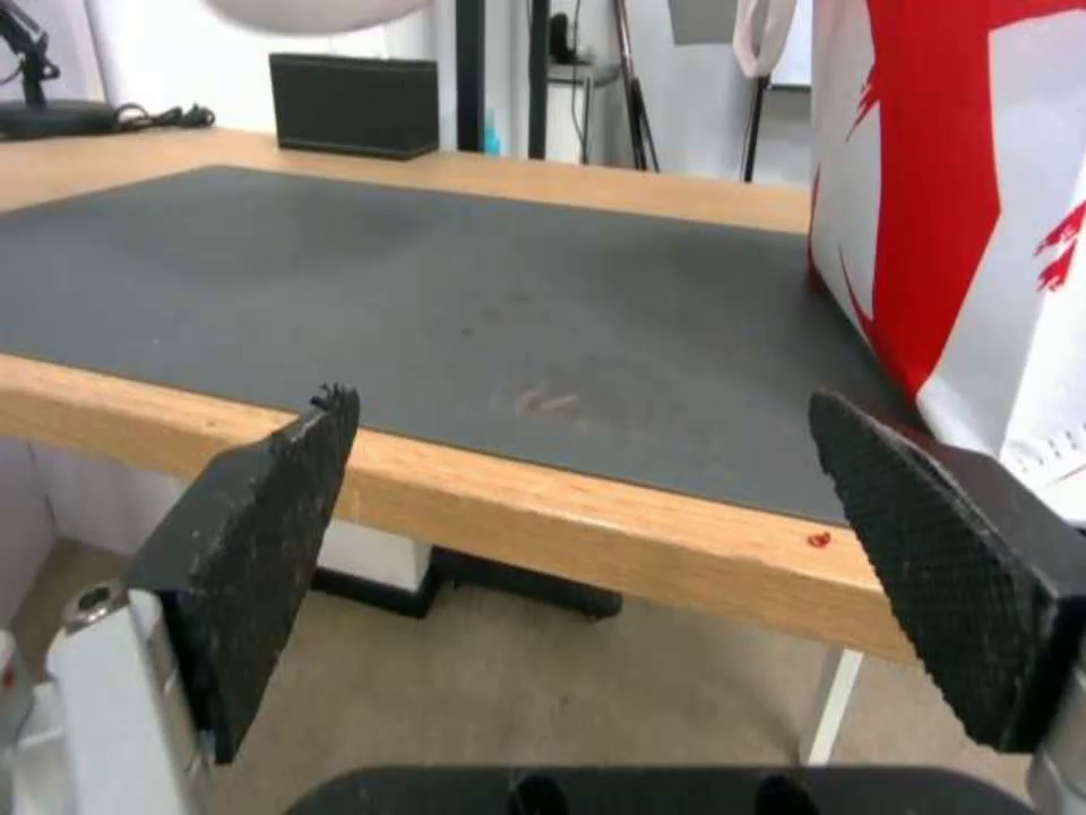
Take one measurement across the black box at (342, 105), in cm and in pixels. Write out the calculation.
Actual span ~ 22.6 cm
Opposite edges: (274, 102), (437, 111)
Span in the image = sqrt((437 - 274)**2 + (111 - 102)**2) = 163 px
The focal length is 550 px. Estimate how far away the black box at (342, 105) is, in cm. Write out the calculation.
Depth = focal length * actual span / span in the image = 550 * 22.6 / 163 = 76.3 cm
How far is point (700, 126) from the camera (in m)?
2.84
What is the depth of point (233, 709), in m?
0.08
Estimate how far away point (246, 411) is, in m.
0.26
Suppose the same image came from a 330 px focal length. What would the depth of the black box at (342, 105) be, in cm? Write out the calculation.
Depth = focal length * actual span / span in the image = 330 * 22.6 / 163 = 45.8 cm
